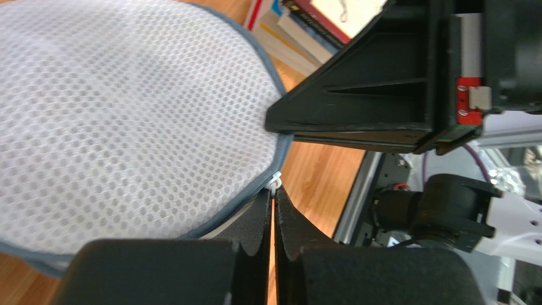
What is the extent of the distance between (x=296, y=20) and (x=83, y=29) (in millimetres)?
198

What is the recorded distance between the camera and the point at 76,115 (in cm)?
11.6

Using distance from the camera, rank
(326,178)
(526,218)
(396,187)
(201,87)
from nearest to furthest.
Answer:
(201,87)
(526,218)
(326,178)
(396,187)

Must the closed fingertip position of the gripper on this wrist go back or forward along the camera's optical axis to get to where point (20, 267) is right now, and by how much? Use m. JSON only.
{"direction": "forward", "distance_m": 0.062}

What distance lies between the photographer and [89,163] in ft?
0.370

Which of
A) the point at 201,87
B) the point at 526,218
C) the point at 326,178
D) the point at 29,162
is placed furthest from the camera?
the point at 326,178

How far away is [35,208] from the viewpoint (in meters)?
0.104

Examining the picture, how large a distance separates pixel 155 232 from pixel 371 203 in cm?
35.4

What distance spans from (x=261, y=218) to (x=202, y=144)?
55 mm

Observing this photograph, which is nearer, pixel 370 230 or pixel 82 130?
pixel 82 130

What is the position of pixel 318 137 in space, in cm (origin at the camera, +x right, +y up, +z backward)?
(2.4, 1.0, -15.2)

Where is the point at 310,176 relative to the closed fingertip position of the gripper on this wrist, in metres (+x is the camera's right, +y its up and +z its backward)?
(0.048, -0.009, -0.219)

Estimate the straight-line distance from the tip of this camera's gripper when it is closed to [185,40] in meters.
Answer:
0.096

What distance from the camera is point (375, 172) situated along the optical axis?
1.408 feet

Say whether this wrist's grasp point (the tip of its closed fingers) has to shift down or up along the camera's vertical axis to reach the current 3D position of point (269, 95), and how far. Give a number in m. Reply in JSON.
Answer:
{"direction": "up", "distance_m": 0.053}

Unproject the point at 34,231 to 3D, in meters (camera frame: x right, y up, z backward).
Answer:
(-0.090, -0.029, -0.102)

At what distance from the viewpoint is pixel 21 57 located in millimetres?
117

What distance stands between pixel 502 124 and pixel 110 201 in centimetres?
73.1

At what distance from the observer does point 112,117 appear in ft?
0.402

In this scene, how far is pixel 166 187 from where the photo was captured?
0.120 m

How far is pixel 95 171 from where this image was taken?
0.371 ft

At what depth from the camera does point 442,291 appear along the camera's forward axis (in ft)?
0.098

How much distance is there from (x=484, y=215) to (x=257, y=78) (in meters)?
0.300

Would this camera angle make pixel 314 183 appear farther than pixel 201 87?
Yes

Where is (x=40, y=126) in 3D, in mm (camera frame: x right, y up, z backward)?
(-95, 12, -110)

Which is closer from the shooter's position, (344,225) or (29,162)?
(29,162)

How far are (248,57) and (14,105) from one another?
10.8 cm
